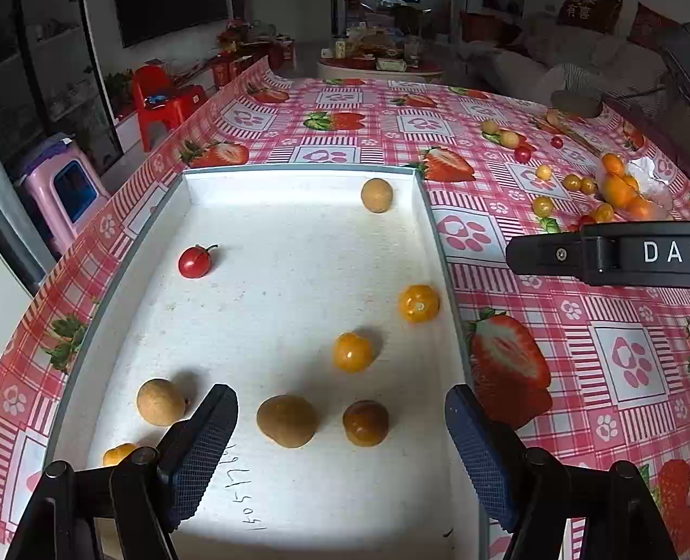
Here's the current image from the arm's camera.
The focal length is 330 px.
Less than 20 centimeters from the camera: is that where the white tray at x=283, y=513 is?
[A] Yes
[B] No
A
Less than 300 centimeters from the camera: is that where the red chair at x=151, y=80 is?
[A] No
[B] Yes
B
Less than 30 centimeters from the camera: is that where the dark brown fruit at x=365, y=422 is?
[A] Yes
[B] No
A
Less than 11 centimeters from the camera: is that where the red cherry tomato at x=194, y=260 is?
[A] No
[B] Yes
A
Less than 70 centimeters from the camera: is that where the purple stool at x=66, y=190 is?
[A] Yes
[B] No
B
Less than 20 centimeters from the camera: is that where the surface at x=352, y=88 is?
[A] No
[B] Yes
A
